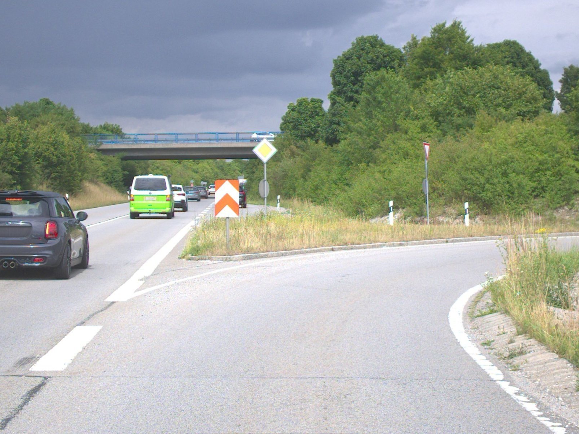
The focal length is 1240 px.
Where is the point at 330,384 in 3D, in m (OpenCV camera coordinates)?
(0.32, 1.28, 9.52)

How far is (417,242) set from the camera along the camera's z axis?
30.5 metres

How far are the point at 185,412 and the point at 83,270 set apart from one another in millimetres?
13321

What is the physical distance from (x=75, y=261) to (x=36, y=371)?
944 cm

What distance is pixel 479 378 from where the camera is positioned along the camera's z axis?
982cm

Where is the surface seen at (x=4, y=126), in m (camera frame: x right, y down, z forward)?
(-15.40, -4.86, 66.70)

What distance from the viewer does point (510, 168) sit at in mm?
48654

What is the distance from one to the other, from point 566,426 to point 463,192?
43210 mm

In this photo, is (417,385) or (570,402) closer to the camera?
(570,402)

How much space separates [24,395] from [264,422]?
76.6 inches

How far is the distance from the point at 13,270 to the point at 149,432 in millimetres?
11401

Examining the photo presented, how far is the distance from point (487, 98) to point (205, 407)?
173 feet

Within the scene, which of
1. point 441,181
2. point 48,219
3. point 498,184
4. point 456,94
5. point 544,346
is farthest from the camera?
point 456,94

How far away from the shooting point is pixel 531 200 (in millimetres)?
48063

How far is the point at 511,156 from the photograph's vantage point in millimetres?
49072

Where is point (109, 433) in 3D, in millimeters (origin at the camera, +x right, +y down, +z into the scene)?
(-1103, 1315, 7588)

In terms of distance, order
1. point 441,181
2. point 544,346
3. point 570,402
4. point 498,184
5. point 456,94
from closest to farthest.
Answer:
point 570,402
point 544,346
point 498,184
point 441,181
point 456,94

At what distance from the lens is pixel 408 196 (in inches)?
2162

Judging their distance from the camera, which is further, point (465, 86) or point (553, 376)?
point (465, 86)

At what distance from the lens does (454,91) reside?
222ft

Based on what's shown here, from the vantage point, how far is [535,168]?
48810 mm

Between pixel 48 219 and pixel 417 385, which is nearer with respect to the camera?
pixel 417 385

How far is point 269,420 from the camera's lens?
7971mm
